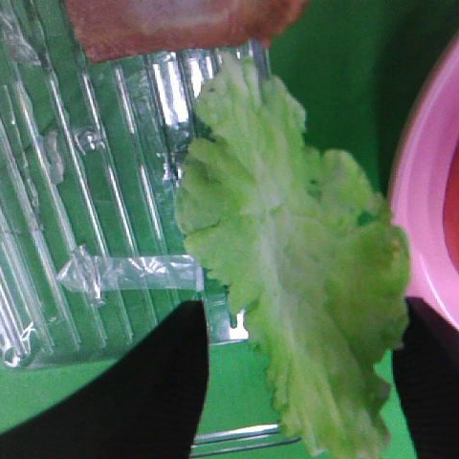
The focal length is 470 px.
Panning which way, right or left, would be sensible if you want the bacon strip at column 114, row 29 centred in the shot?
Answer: Left
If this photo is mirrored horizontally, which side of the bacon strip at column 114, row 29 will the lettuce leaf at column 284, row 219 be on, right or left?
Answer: Left
